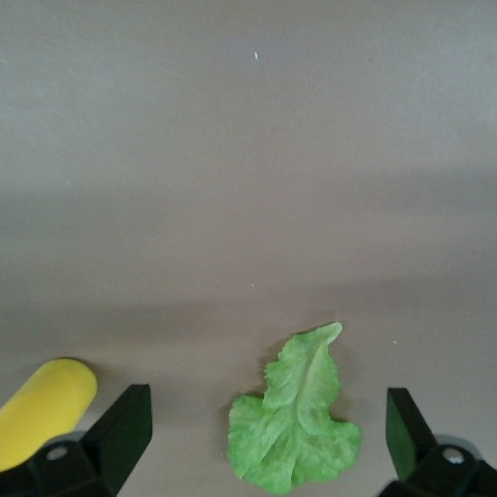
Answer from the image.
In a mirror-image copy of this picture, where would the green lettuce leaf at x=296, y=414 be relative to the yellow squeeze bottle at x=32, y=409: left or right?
left
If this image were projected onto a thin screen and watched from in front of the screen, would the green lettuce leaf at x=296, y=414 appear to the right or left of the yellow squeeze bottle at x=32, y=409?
right
